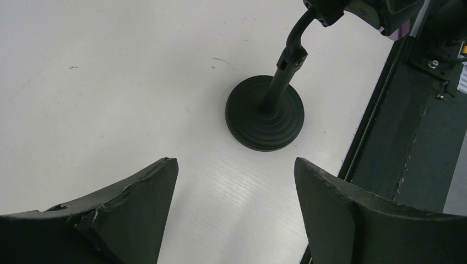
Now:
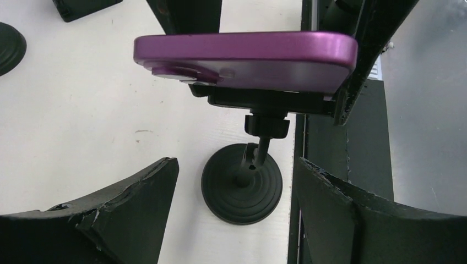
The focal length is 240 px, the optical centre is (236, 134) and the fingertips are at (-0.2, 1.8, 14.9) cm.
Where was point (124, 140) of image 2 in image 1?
[201, 62]
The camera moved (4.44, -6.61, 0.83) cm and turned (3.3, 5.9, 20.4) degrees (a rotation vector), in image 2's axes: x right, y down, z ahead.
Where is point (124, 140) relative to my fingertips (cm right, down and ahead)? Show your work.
Match in image 1: (201, 62)
Lens distortion: small
With the camera's turn undone = (201, 62) rotated by (-3.3, -5.9, -20.4) degrees = (155, 96)
Disparity in y = 96 - 140 = -44 px
Pixels from centre = 96 - 134 = -38 px
Depth = (focal length * move down - pixels from centre * move ahead) / disparity = (240 * (-6.61) - (-38) * 0.83) / (-44) = (-1586.4 - (-31.54)) / (-44) = -1554.86 / (-44) = 35.3 cm
Right of the camera ~ -16.6 cm
Down from the camera ~ 1.0 cm
From the fingertips = (right, down, depth) - fingertips = (-16.6, 1.0, 35.3) - (-0.2, 1.8, 14.9) = (-16.4, -0.8, 20.4) cm
Would the fingertips close on that exact spot? no
